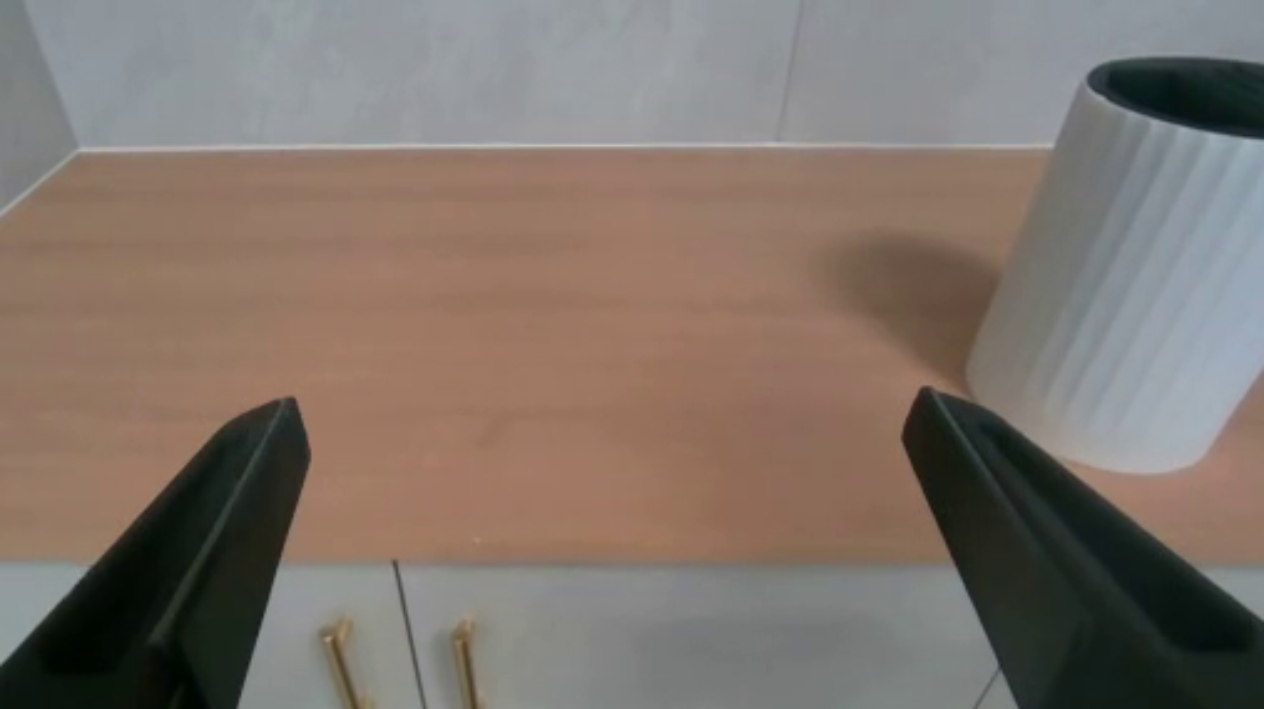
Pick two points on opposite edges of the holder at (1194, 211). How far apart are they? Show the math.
True size ≈ 24.2 cm
Edges: (1091, 467), (1254, 63)
Size in the image = sqrt((1254 - 1091)^2 + (467 - 63)^2) = 436 px
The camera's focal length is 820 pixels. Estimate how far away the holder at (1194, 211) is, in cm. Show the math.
Depth = focal length * true size / size in the image = 820 * 24.2 / 436 = 45.5 cm
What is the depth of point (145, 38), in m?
0.823
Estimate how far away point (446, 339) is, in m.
0.600
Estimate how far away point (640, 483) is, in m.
0.482
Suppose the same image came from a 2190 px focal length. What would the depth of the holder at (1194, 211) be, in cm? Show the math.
Depth = focal length * true size / size in the image = 2190 * 24.2 / 436 = 121.6 cm
